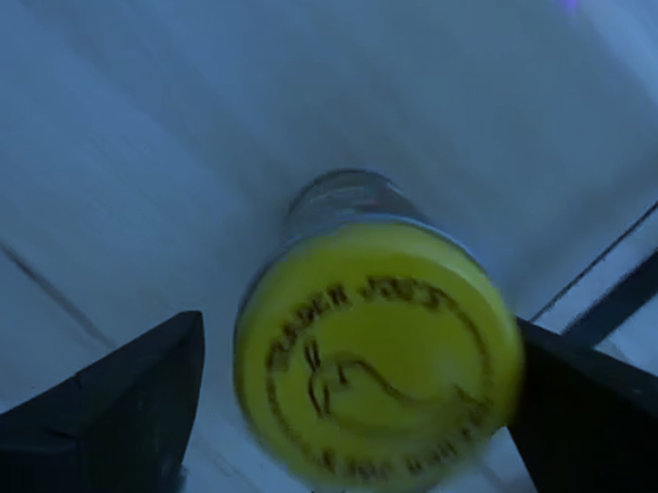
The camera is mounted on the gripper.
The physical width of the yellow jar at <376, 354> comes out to 4.8 centimeters.
